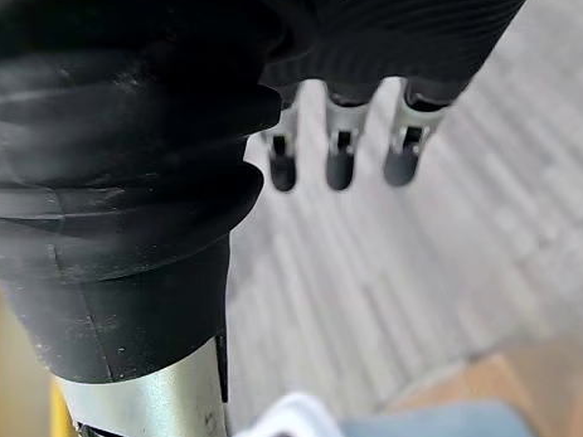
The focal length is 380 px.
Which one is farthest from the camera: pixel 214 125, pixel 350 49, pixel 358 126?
pixel 358 126

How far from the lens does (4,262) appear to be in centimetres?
5.9

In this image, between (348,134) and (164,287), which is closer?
(164,287)

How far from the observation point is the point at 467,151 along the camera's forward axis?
697mm

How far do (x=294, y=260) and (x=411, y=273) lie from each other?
0.411 metres

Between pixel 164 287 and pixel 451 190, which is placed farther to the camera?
pixel 451 190

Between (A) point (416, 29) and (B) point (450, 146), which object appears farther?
(B) point (450, 146)

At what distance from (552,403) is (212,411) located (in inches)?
26.48

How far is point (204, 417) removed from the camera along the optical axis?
0.089 metres

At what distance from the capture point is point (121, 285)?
0.067 m

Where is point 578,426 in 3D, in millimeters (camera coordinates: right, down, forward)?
(413, 300, 543)

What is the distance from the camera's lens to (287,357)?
1155 mm

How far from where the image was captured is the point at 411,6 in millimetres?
77

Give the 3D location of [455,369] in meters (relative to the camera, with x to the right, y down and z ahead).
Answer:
(0.305, 0.282, 0.708)

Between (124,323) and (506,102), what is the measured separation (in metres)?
0.723

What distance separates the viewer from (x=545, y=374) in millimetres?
581

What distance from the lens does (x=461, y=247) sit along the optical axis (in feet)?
2.306

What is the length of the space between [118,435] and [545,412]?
2.233ft

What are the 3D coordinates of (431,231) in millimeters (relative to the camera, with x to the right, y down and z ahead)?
(275, 25, 756)

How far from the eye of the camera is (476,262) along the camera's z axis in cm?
67.8

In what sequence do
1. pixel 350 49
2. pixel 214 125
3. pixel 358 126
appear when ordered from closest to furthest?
pixel 214 125 < pixel 350 49 < pixel 358 126

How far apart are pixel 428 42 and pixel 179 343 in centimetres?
8.7

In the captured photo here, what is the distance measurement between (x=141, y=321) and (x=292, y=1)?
0.204 ft
